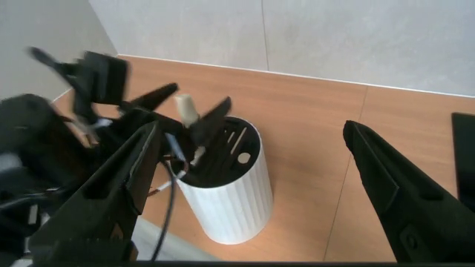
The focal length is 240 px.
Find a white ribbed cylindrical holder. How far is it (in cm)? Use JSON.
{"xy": [231, 207], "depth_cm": 36.7}
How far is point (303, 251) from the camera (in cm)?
43.7
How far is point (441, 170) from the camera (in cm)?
49.4
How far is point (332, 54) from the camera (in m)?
0.713
